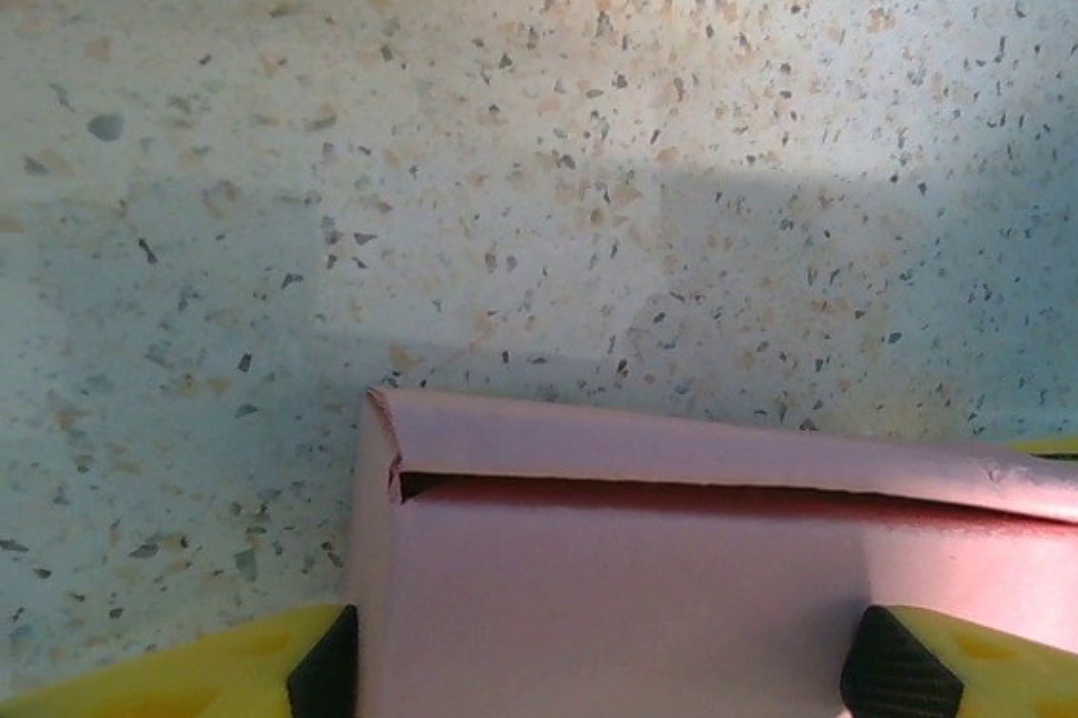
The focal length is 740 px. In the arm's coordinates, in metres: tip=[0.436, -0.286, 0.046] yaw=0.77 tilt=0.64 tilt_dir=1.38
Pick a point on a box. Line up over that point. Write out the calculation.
Box: pixel (629, 663)
Where the gripper would land: (619, 646)
Gap right in the picture ~ -0.004 m
Gap up in the picture ~ 0.003 m
Picture right, in the arm's axes = (cos(yaw), sin(yaw)) = (cos(0.77), sin(0.77)) = (0.718, 0.696)
Picture up, in the arm's axes = (-sin(yaw), cos(yaw)) = (-0.696, 0.718)
Move = gap right * picture right + gap up * picture up = -0.004 * (0.718, 0.696) + 0.003 * (-0.696, 0.718) = (-0.005, -0.001) m
Goal = tip + move = (0.436, -0.286) + (-0.005, -0.001) = (0.431, -0.287) m
Length of the move = sqrt((-0.005)**2 + (-0.001)**2) = 0.005 m
Lined up already (within 0.02 m)? 0.005 < 0.02, so yes
